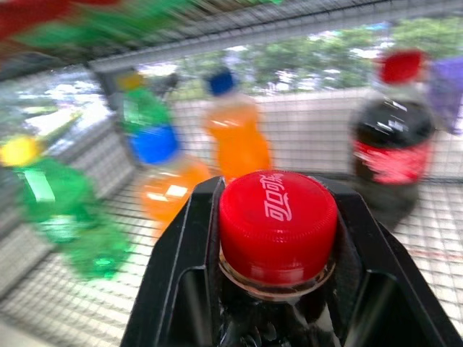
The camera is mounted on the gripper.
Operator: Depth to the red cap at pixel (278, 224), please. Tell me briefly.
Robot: Close to 6.6 centimeters.
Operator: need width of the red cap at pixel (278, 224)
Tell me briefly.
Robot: Something like 2.7 centimeters.
